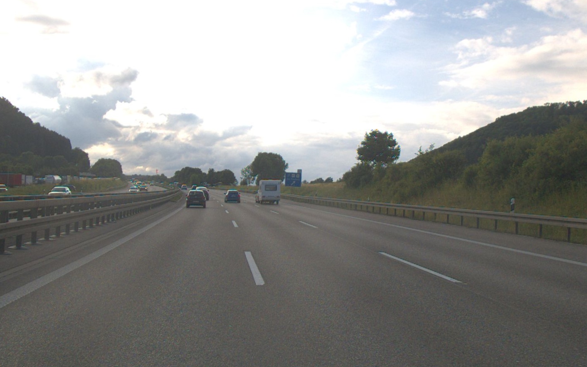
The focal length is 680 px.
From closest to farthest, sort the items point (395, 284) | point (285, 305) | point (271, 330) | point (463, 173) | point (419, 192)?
point (271, 330)
point (285, 305)
point (395, 284)
point (463, 173)
point (419, 192)

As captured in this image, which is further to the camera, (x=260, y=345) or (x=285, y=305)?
(x=285, y=305)

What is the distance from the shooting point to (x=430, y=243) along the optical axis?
20.2 meters

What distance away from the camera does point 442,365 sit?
6.03 metres

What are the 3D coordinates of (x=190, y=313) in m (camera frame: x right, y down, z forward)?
(-1.29, 1.54, 8.35)

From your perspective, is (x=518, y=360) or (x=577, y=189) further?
(x=577, y=189)

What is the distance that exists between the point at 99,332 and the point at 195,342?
3.73 feet

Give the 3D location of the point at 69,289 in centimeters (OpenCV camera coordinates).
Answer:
(-343, 155, 1018)

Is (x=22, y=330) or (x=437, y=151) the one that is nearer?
(x=22, y=330)

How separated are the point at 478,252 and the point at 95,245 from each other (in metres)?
10.0

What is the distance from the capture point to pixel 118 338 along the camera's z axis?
6.80m

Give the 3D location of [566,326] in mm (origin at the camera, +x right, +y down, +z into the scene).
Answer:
(3103, 1555, 7843)

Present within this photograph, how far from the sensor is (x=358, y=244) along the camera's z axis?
19523 mm

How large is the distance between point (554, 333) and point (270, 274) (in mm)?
5787

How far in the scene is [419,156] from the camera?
197 feet

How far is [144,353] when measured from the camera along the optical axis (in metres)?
6.23

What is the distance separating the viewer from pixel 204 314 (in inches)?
325

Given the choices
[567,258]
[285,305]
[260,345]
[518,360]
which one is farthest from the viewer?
[567,258]

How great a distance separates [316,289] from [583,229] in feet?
61.0

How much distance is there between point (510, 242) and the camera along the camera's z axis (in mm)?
20878

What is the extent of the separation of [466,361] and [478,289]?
15.6 feet

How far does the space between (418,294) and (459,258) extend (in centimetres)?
584

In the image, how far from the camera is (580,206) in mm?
30803
